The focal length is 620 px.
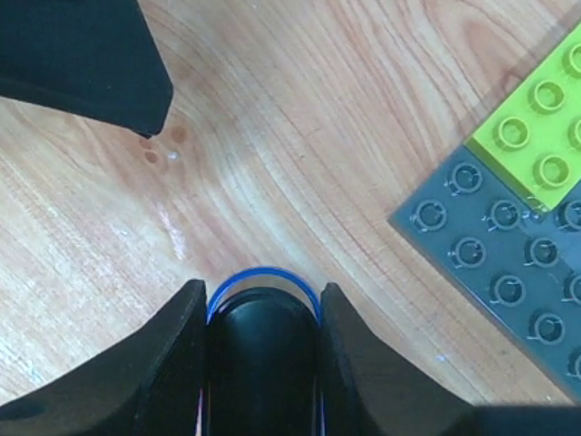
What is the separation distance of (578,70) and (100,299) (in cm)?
15.9

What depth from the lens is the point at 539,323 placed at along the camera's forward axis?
18.1 centimetres

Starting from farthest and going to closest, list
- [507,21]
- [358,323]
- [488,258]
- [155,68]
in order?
[507,21]
[488,258]
[155,68]
[358,323]

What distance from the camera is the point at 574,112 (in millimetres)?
184

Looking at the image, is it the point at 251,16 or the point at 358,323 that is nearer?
the point at 358,323

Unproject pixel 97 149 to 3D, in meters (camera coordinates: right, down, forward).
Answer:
(-0.061, -0.022, 0.198)

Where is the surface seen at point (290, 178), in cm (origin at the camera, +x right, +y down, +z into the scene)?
(0.0, -1.2, 19.8)

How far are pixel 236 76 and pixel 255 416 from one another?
0.372 ft

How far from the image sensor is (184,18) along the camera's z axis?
20.4 cm

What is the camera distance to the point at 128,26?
0.439ft

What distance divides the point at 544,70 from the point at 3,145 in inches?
6.66

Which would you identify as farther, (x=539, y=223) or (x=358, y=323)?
(x=539, y=223)

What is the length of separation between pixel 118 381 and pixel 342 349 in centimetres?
3.5

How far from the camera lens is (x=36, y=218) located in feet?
0.638

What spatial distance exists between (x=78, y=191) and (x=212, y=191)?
0.138 ft

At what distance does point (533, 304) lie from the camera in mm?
185

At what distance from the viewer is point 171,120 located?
0.200 metres

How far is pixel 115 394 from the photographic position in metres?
0.081

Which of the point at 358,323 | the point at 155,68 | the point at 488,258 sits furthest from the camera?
the point at 488,258

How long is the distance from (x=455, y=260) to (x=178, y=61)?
0.108 meters

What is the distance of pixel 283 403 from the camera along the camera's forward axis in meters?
0.132

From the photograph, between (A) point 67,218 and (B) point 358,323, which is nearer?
(B) point 358,323

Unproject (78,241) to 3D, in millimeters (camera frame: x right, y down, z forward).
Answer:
(-66, 7, 194)
